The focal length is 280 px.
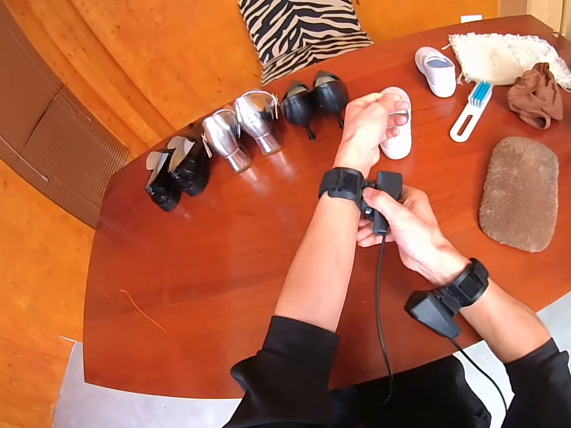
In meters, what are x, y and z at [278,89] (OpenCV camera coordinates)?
(-0.025, -0.312, 0.660)

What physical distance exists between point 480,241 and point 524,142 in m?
0.191

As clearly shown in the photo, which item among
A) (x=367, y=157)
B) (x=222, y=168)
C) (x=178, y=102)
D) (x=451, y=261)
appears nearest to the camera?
(x=451, y=261)

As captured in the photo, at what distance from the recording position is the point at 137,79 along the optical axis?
1.662m

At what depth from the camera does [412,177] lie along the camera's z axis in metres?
0.426

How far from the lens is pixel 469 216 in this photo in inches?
13.81

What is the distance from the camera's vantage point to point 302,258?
0.276m

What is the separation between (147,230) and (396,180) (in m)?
0.603

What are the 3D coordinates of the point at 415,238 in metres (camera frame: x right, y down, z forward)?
(0.126, 0.026, 0.253)

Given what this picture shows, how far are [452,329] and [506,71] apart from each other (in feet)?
1.835

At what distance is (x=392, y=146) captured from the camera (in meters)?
0.442

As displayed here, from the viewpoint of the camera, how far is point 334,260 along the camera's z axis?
0.273 m

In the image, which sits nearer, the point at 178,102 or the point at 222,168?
the point at 222,168

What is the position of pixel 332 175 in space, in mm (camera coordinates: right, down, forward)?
(48, -40, 281)

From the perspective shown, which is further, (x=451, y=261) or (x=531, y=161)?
(x=531, y=161)

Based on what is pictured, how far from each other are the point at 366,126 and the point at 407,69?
37.9 centimetres

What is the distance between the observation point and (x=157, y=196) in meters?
0.614

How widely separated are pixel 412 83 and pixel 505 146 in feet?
0.872

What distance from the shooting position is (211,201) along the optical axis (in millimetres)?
661

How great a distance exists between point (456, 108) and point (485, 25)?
0.376 meters

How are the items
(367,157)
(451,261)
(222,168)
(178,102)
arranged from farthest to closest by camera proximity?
(178,102)
(222,168)
(367,157)
(451,261)

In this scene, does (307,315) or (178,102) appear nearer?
(307,315)

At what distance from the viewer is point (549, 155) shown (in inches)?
11.48
